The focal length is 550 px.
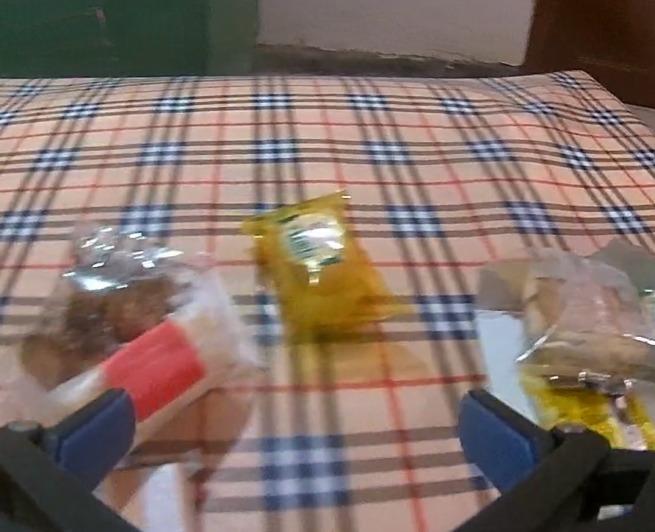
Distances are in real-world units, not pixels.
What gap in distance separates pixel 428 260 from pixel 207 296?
163 millimetres

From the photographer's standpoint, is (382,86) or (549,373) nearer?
(549,373)

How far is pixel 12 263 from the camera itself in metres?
0.325

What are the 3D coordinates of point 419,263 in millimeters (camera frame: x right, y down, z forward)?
(62, -2, 363)

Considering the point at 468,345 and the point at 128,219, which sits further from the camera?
the point at 128,219

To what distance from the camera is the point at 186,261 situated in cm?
29.3

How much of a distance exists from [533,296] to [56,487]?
270 mm

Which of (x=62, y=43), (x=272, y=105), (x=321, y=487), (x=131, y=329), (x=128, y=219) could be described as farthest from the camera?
(x=62, y=43)

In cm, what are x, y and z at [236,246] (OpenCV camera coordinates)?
(-6.0, -1.3, 35.7)

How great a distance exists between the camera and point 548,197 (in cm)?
43.3

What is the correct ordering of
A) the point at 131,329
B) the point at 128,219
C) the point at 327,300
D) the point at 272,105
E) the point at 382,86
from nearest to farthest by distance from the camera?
the point at 131,329
the point at 327,300
the point at 128,219
the point at 272,105
the point at 382,86

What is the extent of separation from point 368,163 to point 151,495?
0.327m

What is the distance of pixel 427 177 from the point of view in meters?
0.447

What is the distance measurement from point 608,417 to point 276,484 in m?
0.165

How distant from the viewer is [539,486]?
0.077 metres

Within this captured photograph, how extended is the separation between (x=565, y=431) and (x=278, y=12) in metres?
1.575

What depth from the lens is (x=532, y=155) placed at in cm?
48.1

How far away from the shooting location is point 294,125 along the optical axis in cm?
49.3

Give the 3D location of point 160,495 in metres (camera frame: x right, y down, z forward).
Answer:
(-0.068, 0.095, 0.204)

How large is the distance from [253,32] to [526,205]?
1.142 m

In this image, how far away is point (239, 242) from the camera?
36.2cm

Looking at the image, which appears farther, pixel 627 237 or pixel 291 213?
pixel 627 237

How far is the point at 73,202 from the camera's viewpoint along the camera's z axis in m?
0.383
